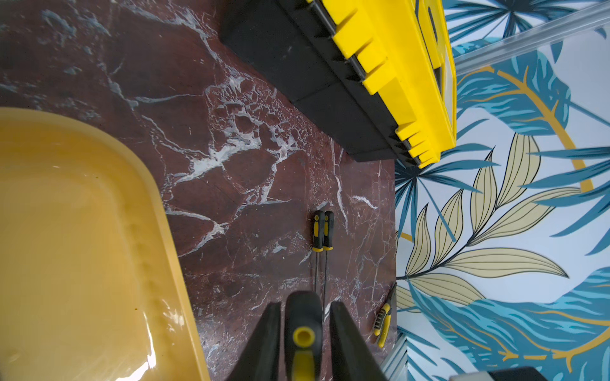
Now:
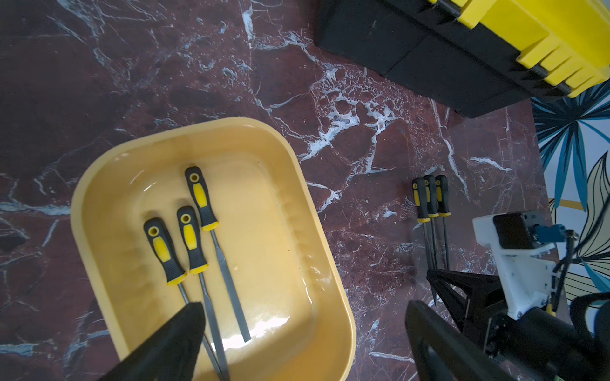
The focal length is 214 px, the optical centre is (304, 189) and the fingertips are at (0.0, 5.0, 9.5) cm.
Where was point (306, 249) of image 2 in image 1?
[161, 305]
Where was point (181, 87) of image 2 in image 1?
out of view
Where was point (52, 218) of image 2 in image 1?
out of view
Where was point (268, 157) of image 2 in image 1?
[115, 177]
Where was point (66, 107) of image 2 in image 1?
out of view
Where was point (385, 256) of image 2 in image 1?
[269, 296]
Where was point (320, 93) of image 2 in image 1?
[217, 101]
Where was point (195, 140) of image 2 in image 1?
out of view
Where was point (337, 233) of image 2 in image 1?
[216, 275]
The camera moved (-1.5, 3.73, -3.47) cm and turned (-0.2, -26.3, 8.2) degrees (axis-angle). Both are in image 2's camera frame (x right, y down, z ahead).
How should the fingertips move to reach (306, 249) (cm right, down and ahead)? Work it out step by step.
Match in image 1: (161, 305)
Lens distortion: small
Corrected for the turn = (161, 305) rotated by (0.2, 26.3, -8.2) degrees = (290, 297)
Disparity in y = 297 - 249 = 48 px
Pixels from centre = 297 - 189 = 108 px
Depth = (focal length × move down - pixels from centre × move ahead) / disparity = (214 × 3.73 - 108 × (-3.47)) / 48 = (798.22 - (-374.76)) / 48 = 1172.98 / 48 = 24.4 cm
Right of the camera ≈ 0.2 cm
Down from the camera ≈ 6.4 cm
Offset = (right, down, depth) - fingertips = (0.2, 6.4, 24.4) - (0.0, 5.0, 9.5) = (0.2, 1.4, 14.9) cm
If I closed now, would that point be between the fingertips? no
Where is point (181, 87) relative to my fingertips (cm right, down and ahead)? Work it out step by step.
Match in image 1: out of view, so can't triangulate
Estimated depth ≈ 23.1 cm
Right of the camera ≈ -13.3 cm
Down from the camera ≈ -10.4 cm
Offset = (right, down, depth) - fingertips = (-13.3, -10.4, 23.1) - (0.0, 5.0, 9.5) = (-13.3, -15.4, 13.6) cm
If I closed now, would that point be between the fingertips? no
